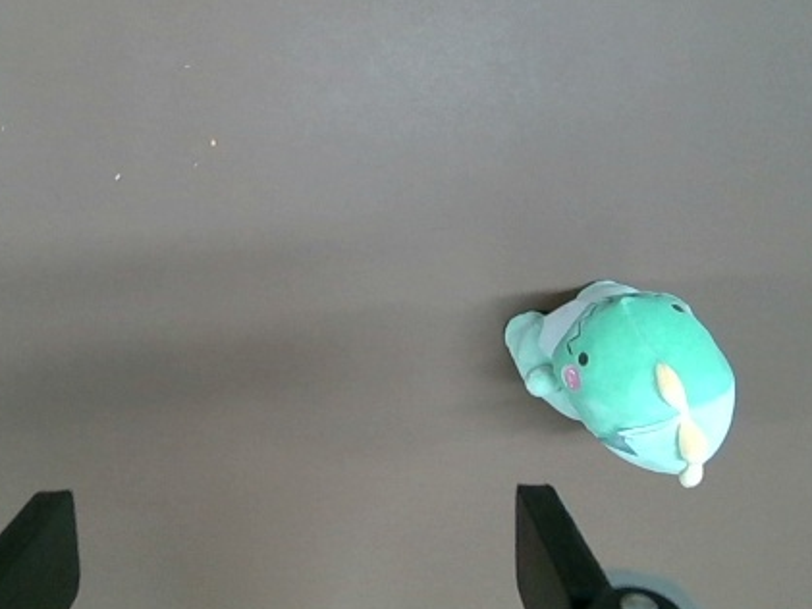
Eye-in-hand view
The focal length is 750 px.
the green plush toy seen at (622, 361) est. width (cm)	10
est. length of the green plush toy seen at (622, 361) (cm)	14
